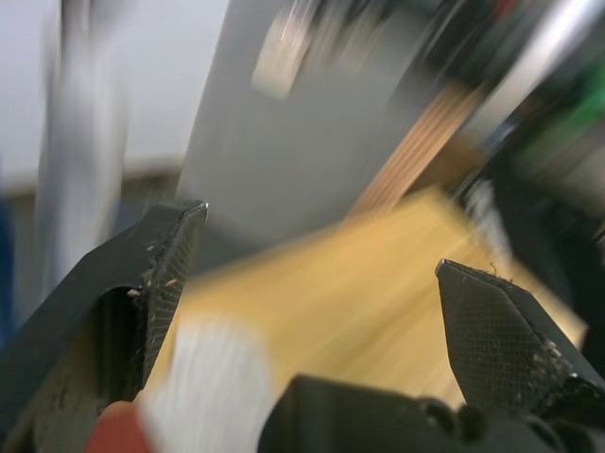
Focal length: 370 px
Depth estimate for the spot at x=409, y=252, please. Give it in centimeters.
42.6 centimeters
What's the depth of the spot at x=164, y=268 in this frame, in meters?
0.068 meters
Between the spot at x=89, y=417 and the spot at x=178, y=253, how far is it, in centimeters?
3.3 centimeters
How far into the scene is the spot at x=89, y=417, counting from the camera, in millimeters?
66 millimeters
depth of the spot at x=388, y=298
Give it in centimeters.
36.6 centimeters
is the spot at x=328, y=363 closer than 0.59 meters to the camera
Yes
